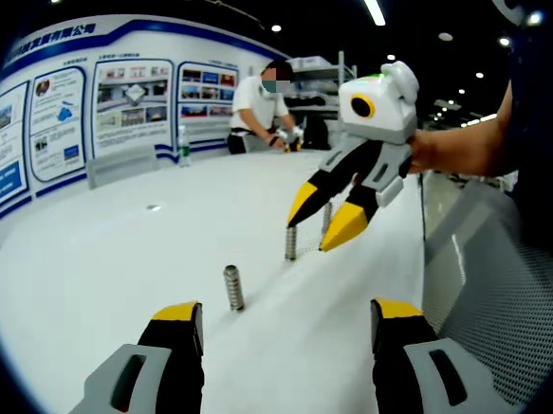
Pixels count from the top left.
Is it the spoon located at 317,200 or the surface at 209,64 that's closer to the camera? I can't find the spoon in this picture.
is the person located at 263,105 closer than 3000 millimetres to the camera Yep.
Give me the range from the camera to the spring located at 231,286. Approximately 181 millimetres.
